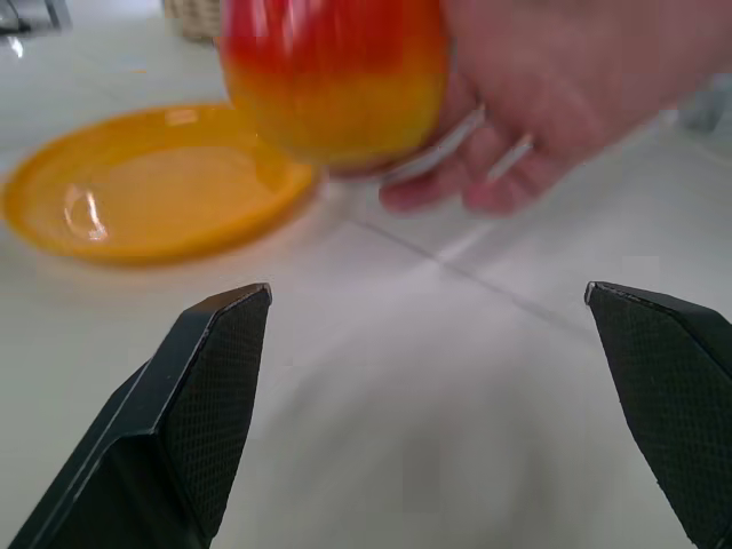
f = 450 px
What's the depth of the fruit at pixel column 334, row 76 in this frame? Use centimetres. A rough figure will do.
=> About 12 centimeters.
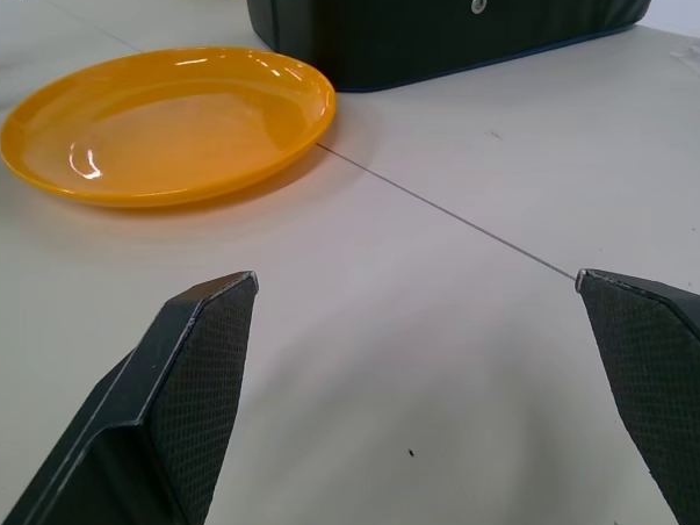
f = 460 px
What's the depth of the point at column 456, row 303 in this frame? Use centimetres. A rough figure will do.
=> About 20 centimeters.
